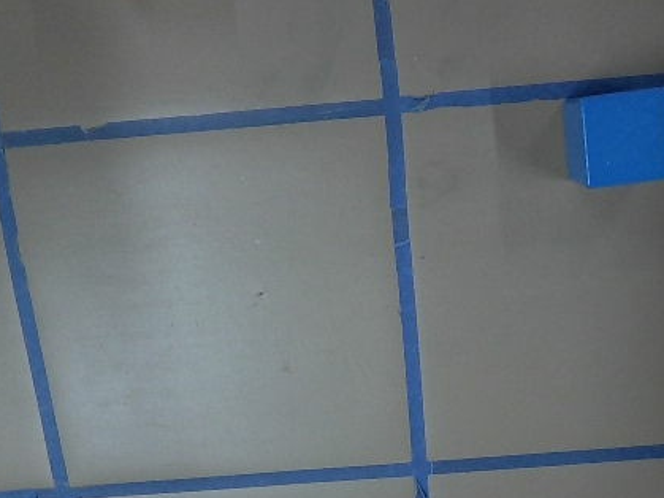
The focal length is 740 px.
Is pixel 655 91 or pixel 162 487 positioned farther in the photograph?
pixel 162 487

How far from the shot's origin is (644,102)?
1.270 ft

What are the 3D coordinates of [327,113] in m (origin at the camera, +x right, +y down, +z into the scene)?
(-0.002, -0.082, 0.455)

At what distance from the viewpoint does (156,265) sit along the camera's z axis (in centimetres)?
48.3

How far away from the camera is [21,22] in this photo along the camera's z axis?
464 millimetres

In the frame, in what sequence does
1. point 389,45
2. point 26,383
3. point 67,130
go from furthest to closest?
point 26,383, point 67,130, point 389,45

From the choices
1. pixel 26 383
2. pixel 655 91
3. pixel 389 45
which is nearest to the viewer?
pixel 655 91

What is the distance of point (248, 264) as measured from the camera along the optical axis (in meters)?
0.48

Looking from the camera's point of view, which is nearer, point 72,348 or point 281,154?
point 281,154

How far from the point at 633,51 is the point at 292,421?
0.32 meters

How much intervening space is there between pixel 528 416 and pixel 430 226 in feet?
0.47

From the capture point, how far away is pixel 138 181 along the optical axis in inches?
18.67

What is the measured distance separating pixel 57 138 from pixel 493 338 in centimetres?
29.9

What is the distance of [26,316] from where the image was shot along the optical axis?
49.8 cm

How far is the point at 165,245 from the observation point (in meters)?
0.48

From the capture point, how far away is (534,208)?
0.45 meters

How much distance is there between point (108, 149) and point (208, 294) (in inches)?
4.22

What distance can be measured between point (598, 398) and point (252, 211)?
0.838ft

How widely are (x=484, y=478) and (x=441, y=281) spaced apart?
141 mm

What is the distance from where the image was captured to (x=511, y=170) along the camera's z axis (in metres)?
0.45

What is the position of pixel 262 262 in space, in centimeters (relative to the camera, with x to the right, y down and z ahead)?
(-4.4, 0.9, 47.5)

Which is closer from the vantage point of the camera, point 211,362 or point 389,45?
point 389,45

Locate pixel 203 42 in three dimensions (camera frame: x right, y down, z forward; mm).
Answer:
(-75, -123, 455)
